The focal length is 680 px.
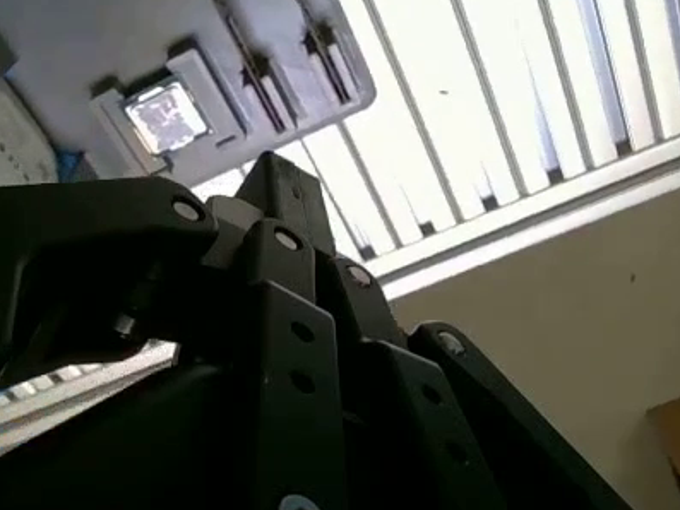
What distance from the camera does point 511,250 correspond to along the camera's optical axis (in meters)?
0.438

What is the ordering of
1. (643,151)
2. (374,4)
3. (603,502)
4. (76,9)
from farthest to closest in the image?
(643,151) > (374,4) > (76,9) > (603,502)

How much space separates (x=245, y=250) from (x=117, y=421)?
48mm

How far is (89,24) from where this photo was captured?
32.1 centimetres

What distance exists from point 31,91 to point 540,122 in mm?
279

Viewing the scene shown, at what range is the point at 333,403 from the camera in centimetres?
8.3

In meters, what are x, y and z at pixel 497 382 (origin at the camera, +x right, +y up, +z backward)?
(0.025, -0.020, -0.115)

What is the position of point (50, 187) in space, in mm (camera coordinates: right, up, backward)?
(-42, 10, -94)

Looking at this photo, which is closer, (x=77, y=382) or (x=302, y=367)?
(x=302, y=367)

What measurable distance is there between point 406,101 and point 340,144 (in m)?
0.044

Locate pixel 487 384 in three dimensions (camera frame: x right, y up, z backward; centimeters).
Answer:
(2.3, -2.0, -11.2)

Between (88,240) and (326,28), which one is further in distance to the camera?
(326,28)

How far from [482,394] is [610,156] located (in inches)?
13.11

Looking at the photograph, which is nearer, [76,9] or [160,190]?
[160,190]

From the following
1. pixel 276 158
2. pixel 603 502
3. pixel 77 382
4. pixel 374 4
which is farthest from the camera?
pixel 77 382

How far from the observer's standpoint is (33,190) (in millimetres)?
91

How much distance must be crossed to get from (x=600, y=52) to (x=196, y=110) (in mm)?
216

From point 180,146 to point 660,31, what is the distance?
0.850ft

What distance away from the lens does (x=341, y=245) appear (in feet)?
1.397

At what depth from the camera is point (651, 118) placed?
0.396 metres

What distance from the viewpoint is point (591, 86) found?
1.248 ft

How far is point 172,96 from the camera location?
1.101 ft

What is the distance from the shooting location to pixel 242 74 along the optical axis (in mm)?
343
